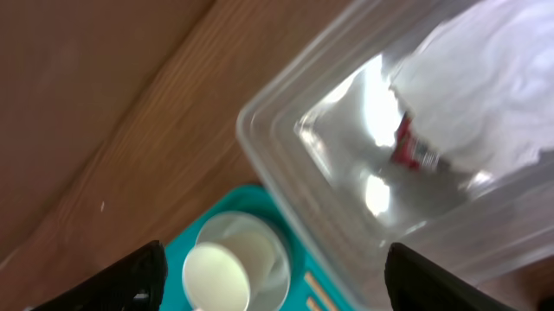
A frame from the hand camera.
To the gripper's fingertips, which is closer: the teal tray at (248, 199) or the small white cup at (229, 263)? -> The small white cup.
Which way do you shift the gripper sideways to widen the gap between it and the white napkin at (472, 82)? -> Left.
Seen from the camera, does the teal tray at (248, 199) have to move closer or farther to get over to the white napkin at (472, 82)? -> Closer.
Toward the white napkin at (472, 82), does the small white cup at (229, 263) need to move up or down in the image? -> Up.
